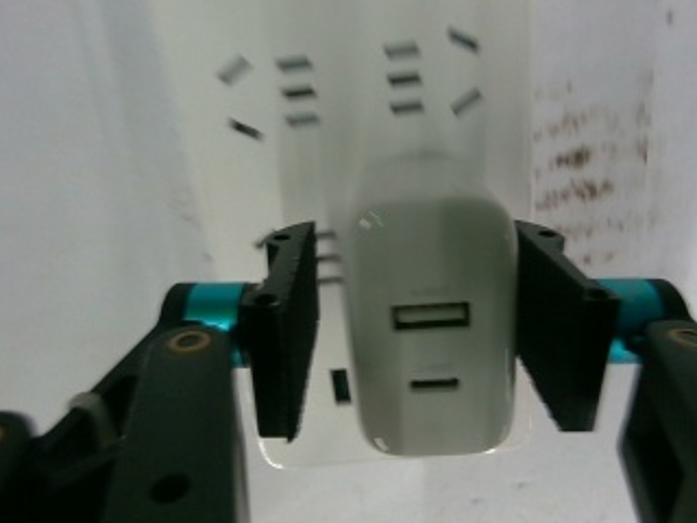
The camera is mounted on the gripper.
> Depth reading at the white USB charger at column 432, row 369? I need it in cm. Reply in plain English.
The depth at the white USB charger at column 432, row 369 is 9.3 centimetres.
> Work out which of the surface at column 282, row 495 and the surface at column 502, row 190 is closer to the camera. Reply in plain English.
Comparing the surface at column 282, row 495 and the surface at column 502, row 190, the smaller distance from the camera belongs to the surface at column 502, row 190.
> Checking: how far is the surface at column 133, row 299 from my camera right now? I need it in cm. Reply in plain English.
The distance from the camera to the surface at column 133, row 299 is 16.6 centimetres.
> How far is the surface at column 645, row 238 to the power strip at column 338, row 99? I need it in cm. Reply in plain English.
The estimated distance from the power strip at column 338, row 99 to the surface at column 645, row 238 is 11.1 centimetres.
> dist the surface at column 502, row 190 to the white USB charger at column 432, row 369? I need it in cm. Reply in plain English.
Straight-line distance, the surface at column 502, row 190 to the white USB charger at column 432, row 369: 5.2 centimetres.
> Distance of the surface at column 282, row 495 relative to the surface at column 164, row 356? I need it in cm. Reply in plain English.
The distance of the surface at column 164, row 356 from the surface at column 282, row 495 is about 14.9 centimetres.
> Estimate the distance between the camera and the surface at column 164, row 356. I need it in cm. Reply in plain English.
The z-distance from the camera to the surface at column 164, row 356 is 6.9 centimetres.
